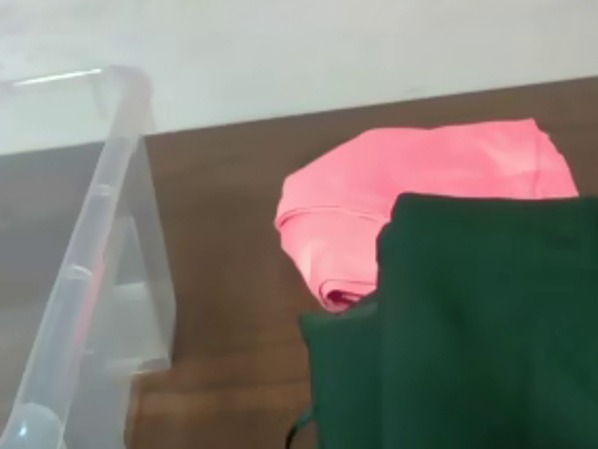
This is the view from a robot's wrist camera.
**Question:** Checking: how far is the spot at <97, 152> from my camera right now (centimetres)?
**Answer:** about 37 centimetres

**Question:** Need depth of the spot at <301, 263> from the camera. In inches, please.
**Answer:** about 15 inches

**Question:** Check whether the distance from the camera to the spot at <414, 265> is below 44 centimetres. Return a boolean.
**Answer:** true

